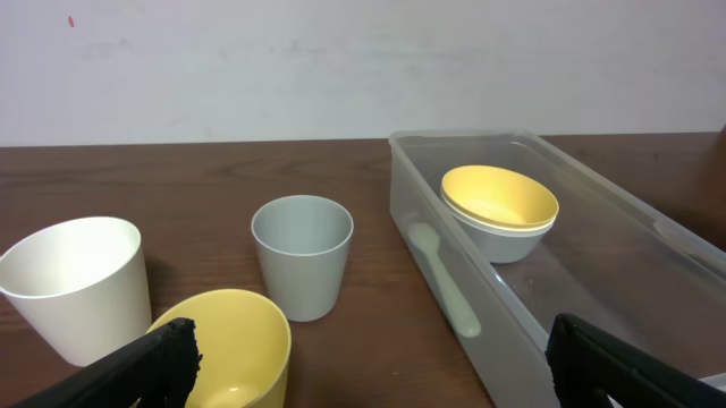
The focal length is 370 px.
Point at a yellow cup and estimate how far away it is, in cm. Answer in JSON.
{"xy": [227, 346], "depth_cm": 23.4}
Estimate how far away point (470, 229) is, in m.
0.350
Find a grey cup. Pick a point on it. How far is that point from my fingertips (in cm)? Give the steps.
Where the fingertips would meet: at (361, 335), depth ≈ 9.5 cm
Grey cup: at (302, 255), depth ≈ 25.2 cm
Ahead = object depth − fingertip depth = 25.2 − 9.5 = 15.7 cm
Right of the fingertips ≈ -4.2 cm
Down from the fingertips ≈ 0.1 cm
Total distance = √(ahead² + right² + down²) = √(15.7² + (-4.2)² + 0.1²) = 16.3 cm
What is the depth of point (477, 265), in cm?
23.3
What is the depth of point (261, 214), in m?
0.291
